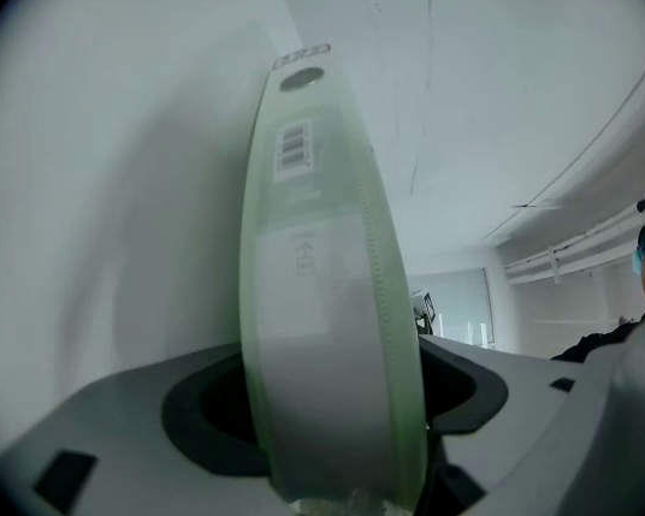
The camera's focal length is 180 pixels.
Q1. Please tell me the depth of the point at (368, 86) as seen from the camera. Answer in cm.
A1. Estimated at 40.2 cm.

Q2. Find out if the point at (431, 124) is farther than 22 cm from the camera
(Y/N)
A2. Y

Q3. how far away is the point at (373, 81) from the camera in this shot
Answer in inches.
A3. 15.1 in, roughly.

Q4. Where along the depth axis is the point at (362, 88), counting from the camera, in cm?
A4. 41.2 cm, roughly.

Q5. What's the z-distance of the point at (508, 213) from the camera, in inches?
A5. It's 41.0 in away.

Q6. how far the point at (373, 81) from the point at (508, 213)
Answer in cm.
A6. approx 156.1 cm

